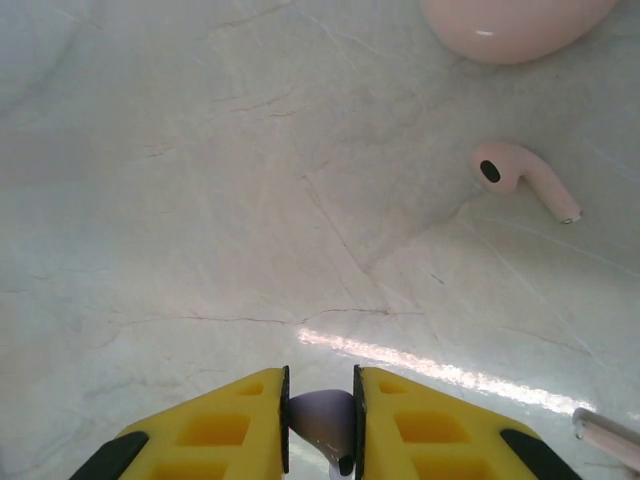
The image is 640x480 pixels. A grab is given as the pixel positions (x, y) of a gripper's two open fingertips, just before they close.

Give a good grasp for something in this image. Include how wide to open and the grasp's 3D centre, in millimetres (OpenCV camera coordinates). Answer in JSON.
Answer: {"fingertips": [[442, 142], [604, 213]], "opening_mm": 46, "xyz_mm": [57, -19, 110]}

